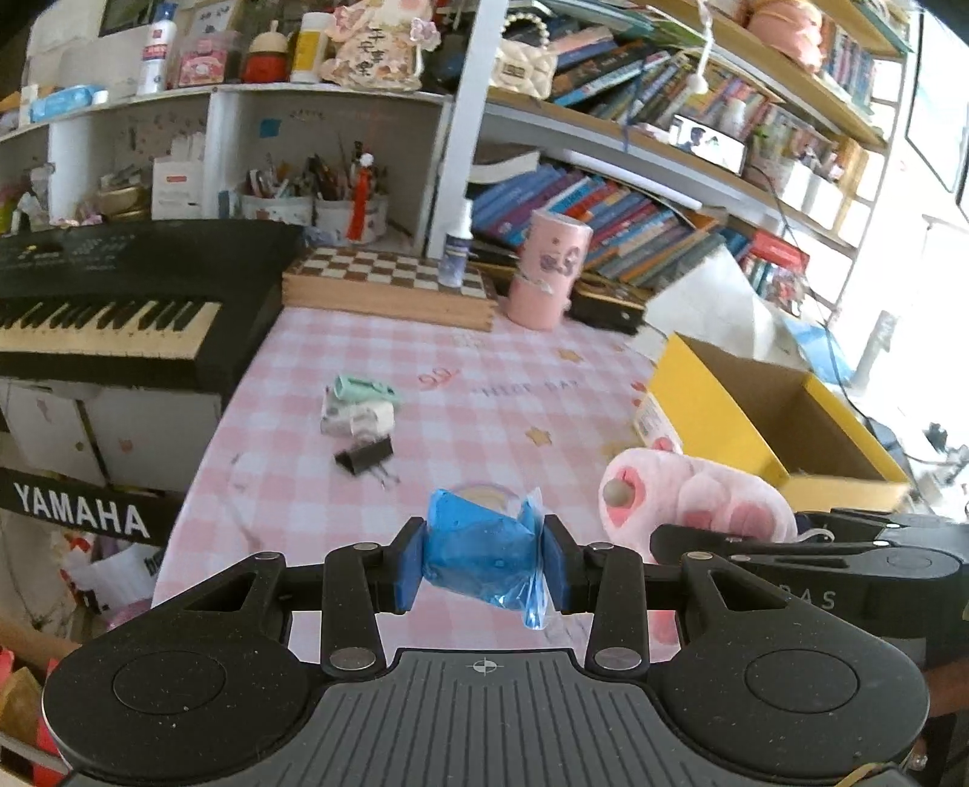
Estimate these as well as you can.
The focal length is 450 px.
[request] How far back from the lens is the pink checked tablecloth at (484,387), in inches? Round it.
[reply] 19 inches.
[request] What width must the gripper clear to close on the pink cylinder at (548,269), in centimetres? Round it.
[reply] 8 centimetres.
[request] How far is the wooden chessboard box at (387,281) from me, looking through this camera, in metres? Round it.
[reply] 0.54 metres.
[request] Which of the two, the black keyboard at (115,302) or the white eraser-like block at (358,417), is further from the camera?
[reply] The black keyboard.
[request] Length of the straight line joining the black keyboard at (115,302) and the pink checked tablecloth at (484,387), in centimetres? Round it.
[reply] 50 centimetres.
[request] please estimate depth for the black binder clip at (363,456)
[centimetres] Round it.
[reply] 33 centimetres.
